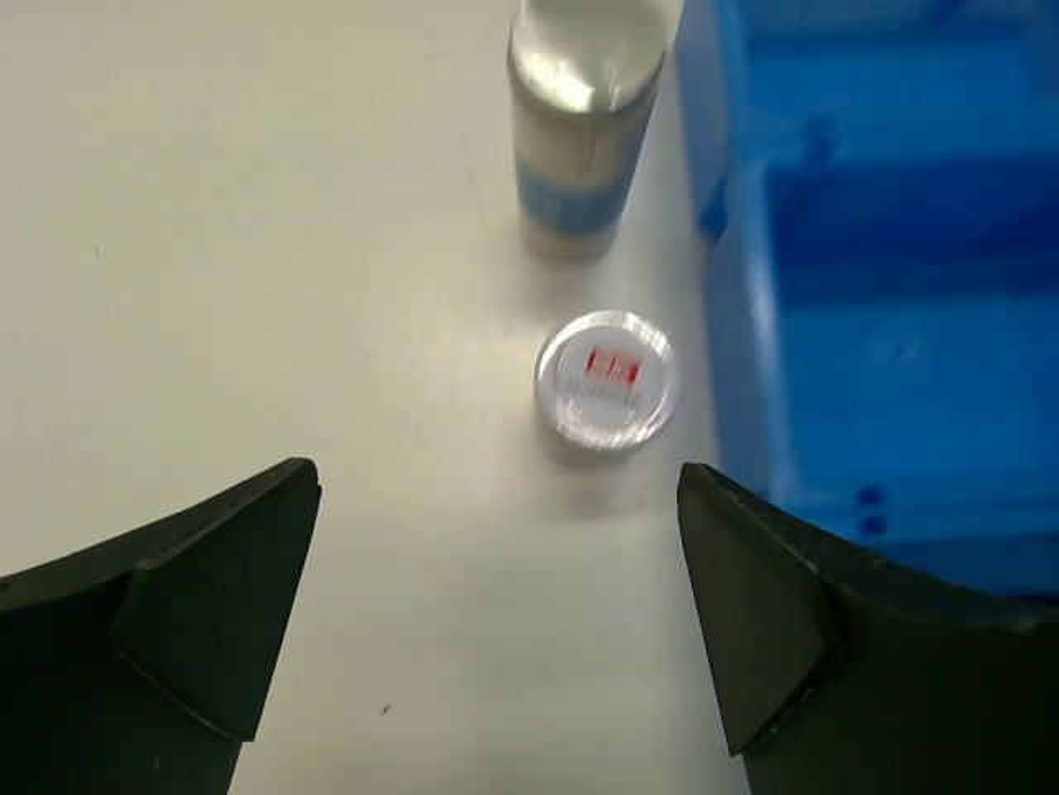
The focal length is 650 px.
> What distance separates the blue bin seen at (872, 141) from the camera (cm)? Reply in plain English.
Along the camera's viewing axis, the blue bin seen at (872, 141) is 26.4 centimeters out.
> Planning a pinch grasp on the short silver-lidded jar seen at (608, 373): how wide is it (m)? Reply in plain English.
The short silver-lidded jar seen at (608, 373) is roughly 0.059 meters across.
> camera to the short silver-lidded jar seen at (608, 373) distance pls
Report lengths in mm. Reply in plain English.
The estimated depth of the short silver-lidded jar seen at (608, 373) from the camera is 267 millimeters.
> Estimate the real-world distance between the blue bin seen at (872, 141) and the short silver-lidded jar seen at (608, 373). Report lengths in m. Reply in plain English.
The real-world distance between the blue bin seen at (872, 141) and the short silver-lidded jar seen at (608, 373) is approximately 0.145 meters.
